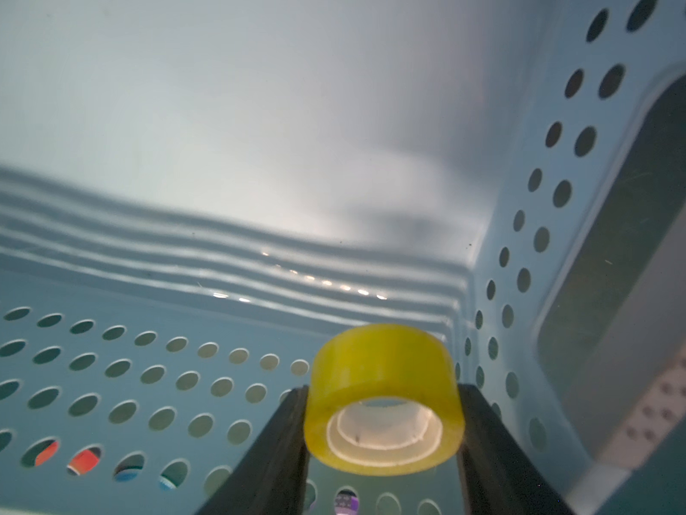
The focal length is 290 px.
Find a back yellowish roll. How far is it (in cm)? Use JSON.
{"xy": [393, 435], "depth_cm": 9.2}
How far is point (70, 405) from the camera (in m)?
0.124
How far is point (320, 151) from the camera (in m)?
0.120
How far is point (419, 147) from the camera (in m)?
0.118
